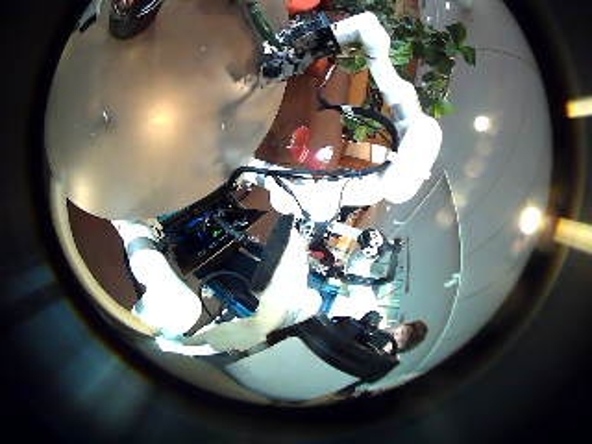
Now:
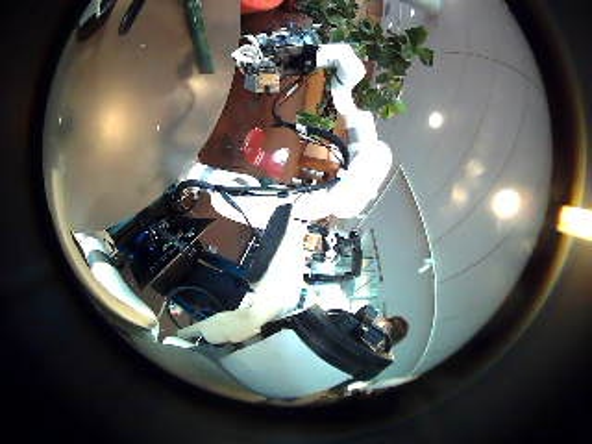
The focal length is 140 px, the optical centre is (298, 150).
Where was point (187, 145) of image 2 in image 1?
[247, 141]
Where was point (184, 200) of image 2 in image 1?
[238, 191]
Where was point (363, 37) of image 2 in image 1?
[407, 34]
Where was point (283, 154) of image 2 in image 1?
[327, 152]
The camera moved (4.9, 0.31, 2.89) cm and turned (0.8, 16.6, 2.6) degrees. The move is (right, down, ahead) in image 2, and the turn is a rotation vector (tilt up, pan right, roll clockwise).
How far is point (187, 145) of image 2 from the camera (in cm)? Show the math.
Same point in image 1: (247, 141)
Lens distortion: too large to triangulate
Depth by eye ~ 37.2 cm
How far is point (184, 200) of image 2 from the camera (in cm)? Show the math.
Same point in image 1: (238, 191)
Lens distortion: too large to triangulate
Depth by eye ~ 43.1 cm
